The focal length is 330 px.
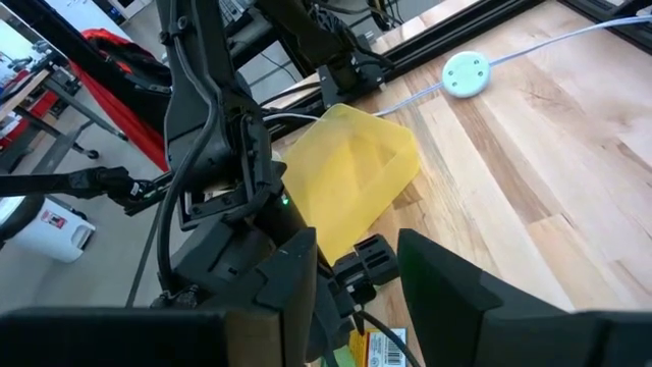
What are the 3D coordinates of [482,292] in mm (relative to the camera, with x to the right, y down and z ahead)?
(31, 21, 65)

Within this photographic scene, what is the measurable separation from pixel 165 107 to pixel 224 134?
0.465 m

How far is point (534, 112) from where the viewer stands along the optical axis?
0.438 meters

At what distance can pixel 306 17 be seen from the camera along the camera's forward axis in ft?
1.596

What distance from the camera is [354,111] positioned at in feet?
1.729

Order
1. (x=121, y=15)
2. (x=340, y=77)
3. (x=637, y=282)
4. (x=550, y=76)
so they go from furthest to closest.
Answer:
(x=121, y=15)
(x=340, y=77)
(x=550, y=76)
(x=637, y=282)

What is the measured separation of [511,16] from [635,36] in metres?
0.195

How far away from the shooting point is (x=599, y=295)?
0.967ft

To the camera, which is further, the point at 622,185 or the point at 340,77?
the point at 340,77

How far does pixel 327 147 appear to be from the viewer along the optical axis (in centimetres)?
58.2

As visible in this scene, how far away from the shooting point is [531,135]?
42.1cm

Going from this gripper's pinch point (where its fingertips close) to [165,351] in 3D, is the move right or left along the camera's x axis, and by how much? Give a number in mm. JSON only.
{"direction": "left", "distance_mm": 28}

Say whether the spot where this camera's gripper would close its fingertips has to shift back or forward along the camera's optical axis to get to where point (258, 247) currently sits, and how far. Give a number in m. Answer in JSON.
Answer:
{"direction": "forward", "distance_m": 0.137}

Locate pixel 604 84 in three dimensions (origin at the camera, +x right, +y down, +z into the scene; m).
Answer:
(0.351, -0.127, 0.412)

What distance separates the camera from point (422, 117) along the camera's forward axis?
21.06 inches

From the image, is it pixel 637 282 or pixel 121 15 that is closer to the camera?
pixel 637 282

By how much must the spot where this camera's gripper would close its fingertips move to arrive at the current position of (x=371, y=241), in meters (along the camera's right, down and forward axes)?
(0.041, 0.045, 0.264)

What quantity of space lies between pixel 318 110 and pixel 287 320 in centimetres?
63.0

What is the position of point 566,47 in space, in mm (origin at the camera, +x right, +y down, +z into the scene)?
(349, -199, 474)

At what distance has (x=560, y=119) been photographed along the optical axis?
41.3 cm

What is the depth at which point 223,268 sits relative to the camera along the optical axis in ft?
0.737

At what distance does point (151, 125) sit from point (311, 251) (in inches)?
26.25

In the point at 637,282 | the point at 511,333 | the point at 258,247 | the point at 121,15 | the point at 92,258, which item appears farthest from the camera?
the point at 121,15

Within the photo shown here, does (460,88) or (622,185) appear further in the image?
(460,88)

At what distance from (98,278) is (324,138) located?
8.101ft

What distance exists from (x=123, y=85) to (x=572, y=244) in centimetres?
70.0

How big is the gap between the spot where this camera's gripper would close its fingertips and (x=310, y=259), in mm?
28
